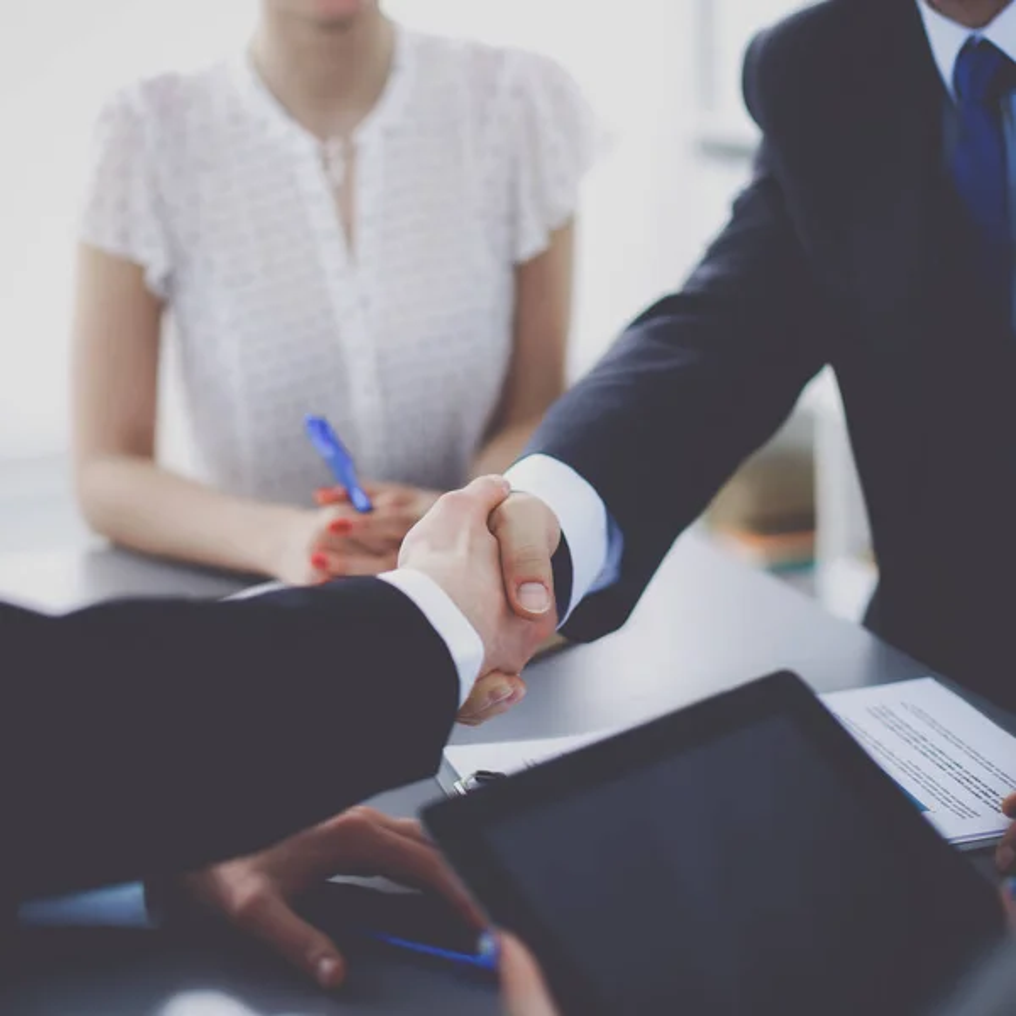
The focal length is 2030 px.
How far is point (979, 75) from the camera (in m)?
1.441
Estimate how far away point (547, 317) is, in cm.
191.8
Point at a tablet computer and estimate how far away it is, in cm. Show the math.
Position in the image: (723, 871)
Endpoints: (424, 820), (998, 901)
Span in pixels = √((998 − 424)² + (901 − 820)²) = 580 px
True span ≈ 26.9 cm
Depth = focal length × true span / span in pixels = 2030 × 26.9 / 580 = 94.2 cm
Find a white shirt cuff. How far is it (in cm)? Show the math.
Position in the image: (569, 517)
Endpoints: (539, 456), (598, 578)
Span in pixels = √((598 − 539)² + (578 − 456)²) = 136 px
True span ≈ 9.2 cm
Depth = focal length × true span / span in pixels = 2030 × 9.2 / 136 = 137.3 cm
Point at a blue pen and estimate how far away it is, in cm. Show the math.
Position in the image: (446, 954)
Endpoints: (361, 933), (496, 959)
Span in pixels = √((496 − 361)² + (959 − 933)²) = 137 px
True span ≈ 7.1 cm
Depth = focal length × true span / span in pixels = 2030 × 7.1 / 137 = 105.2 cm
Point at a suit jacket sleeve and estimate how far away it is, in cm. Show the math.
Position in the image: (691, 388)
Endpoints: (569, 632), (752, 58)
Span in pixels = √((752 − 569)² + (632 − 58)²) = 602 px
True span ≈ 43.6 cm
Depth = focal length × true span / span in pixels = 2030 × 43.6 / 602 = 147.0 cm
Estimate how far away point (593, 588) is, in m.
1.399
